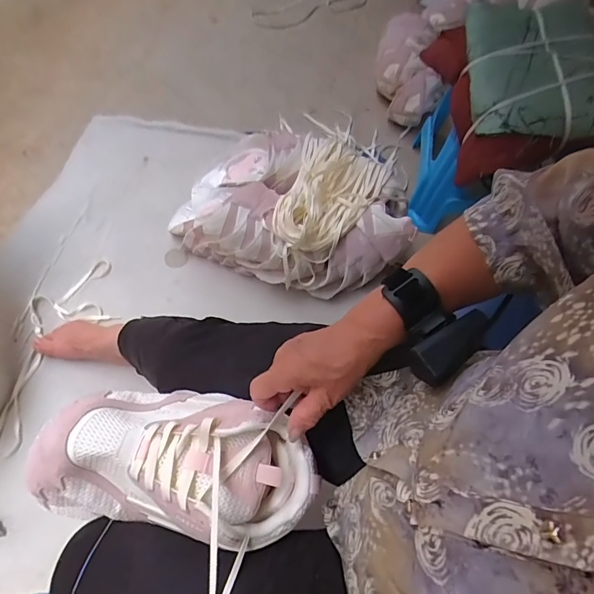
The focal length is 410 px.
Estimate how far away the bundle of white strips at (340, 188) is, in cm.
83.4
